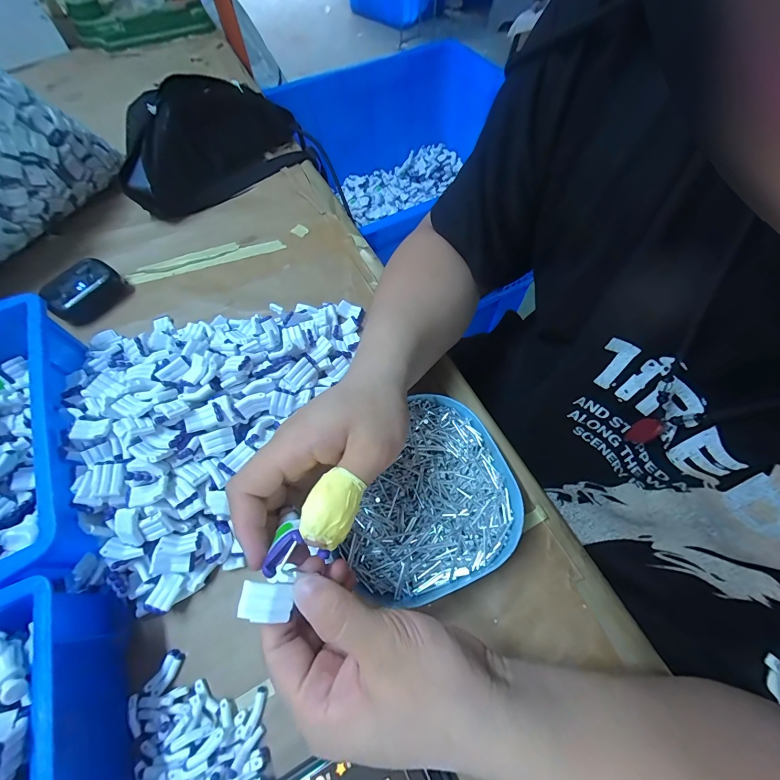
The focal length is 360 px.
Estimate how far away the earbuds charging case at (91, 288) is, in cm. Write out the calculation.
Endpoints: (53, 314), (113, 269)
Actual size ≈ 8.3 cm
Size in pixels = √((113 − 53)² + (314 − 269)²) = 75 px
Depth = focal length × actual size ÷ size in pixels = 360 × 8.3 ÷ 75 = 39.8 cm
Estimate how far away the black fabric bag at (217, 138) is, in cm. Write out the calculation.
Endpoints: (123, 192), (291, 113)
Actual size ≈ 24.4 cm
Size in pixels = √((291 − 123)² + (192 − 113)²) = 186 px
Depth = focal length × actual size ÷ size in pixels = 360 × 24.4 ÷ 186 = 47.2 cm
